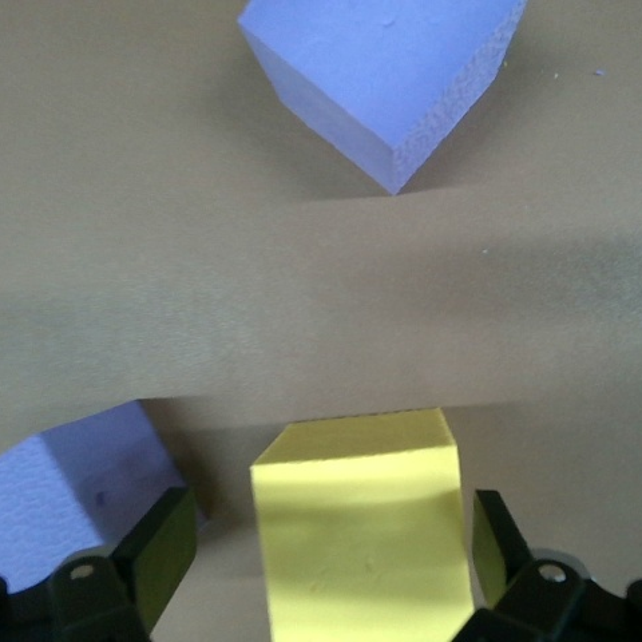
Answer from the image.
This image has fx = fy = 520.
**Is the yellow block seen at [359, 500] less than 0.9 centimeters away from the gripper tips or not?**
No.

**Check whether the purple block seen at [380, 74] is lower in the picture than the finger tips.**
No.

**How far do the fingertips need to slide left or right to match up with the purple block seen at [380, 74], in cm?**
1.5 centimeters to the right.

